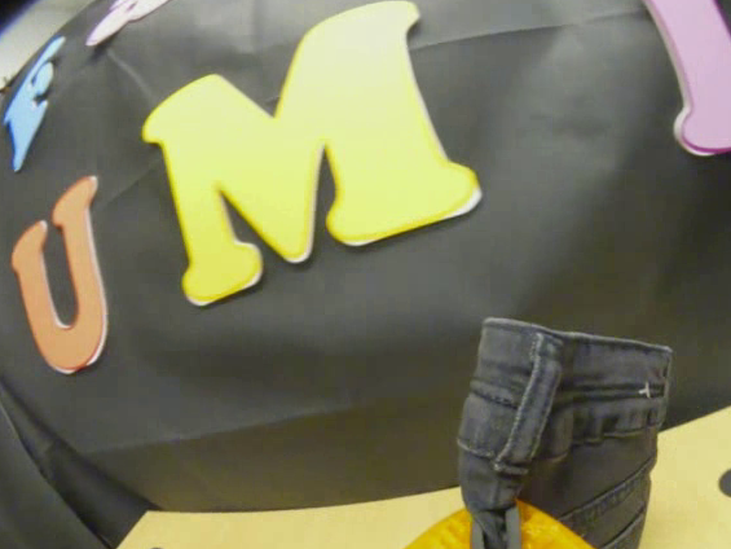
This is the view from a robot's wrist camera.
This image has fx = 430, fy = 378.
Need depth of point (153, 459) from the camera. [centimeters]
58.2
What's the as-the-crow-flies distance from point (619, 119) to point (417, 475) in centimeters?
53.2
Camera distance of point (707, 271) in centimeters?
34.3
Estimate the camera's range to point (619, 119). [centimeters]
32.8
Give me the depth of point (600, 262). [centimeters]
36.1
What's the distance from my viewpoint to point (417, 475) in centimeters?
47.6
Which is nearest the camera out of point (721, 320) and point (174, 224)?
point (721, 320)
